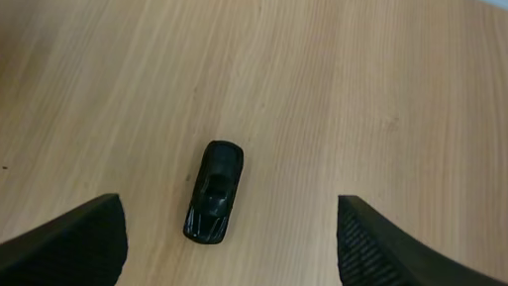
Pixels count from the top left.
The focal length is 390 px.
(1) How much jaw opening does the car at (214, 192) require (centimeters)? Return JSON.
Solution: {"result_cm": 2.7}
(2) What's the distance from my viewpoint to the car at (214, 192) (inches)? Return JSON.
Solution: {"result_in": 9.7}
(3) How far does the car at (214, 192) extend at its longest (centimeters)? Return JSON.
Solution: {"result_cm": 6.7}
